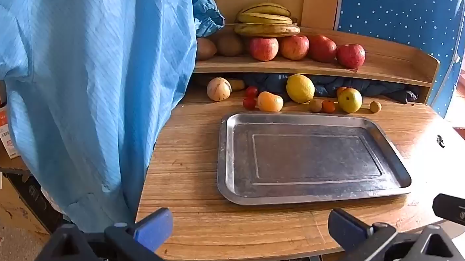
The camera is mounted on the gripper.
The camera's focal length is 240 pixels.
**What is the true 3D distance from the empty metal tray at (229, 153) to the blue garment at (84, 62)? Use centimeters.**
About 24 centimeters, straight-line.

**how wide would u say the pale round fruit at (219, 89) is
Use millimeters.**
It's about 51 millimeters across.

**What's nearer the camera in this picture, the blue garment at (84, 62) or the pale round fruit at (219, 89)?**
The blue garment is closest.

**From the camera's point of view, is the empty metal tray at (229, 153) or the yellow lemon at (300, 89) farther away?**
The yellow lemon, by depth.

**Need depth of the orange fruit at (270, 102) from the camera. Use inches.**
It's 17 inches away.

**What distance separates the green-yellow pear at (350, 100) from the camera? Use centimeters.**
It's roughly 45 centimeters from the lens.

